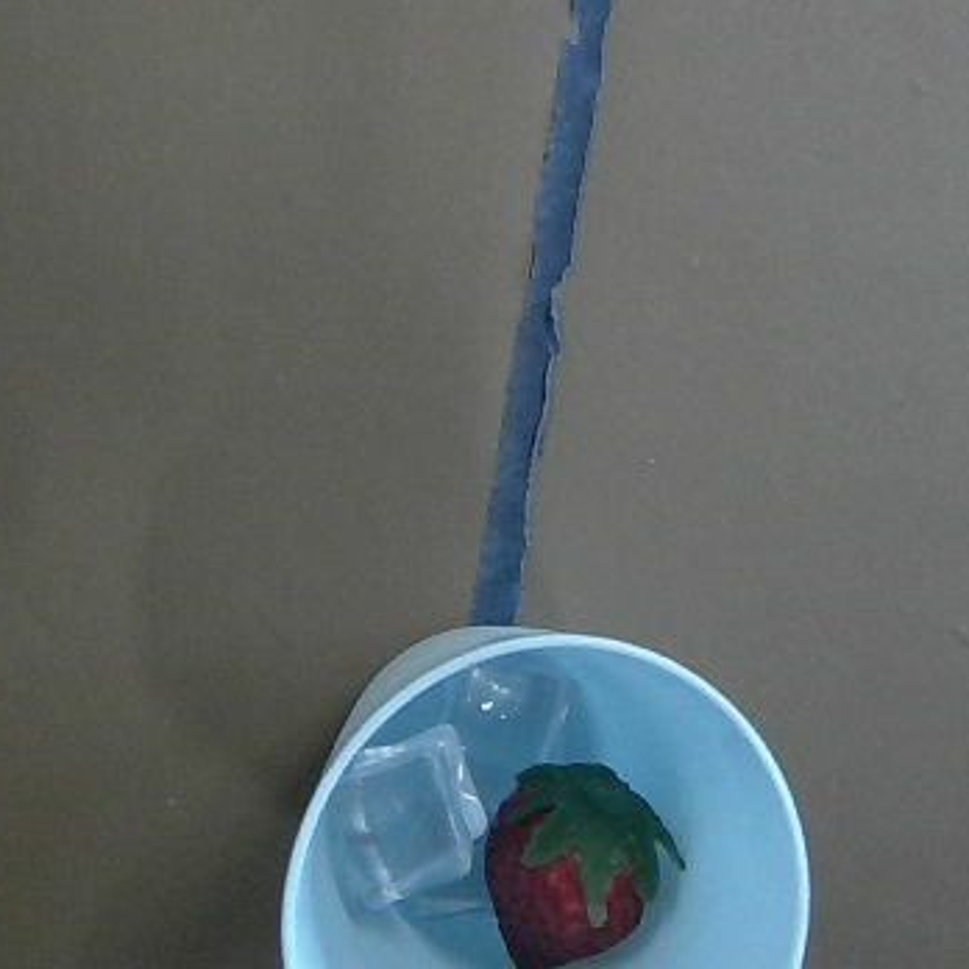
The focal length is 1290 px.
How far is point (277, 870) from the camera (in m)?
0.259
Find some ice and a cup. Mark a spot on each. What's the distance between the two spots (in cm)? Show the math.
Ice: pixel (410, 817), depth ≈ 26.1 cm
Cup: pixel (761, 859), depth ≈ 20.2 cm
Difference in the image plane ≈ 6.3 cm
Depth difference = 26.1 - 20.2 = 5.9 cm
Straight-line distance = sqrt(difference in the image plane^2 + depth difference^2) = sqrt(6.3^2 + 5.9^2) = 8.6 cm
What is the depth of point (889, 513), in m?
0.290
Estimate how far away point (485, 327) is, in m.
0.278
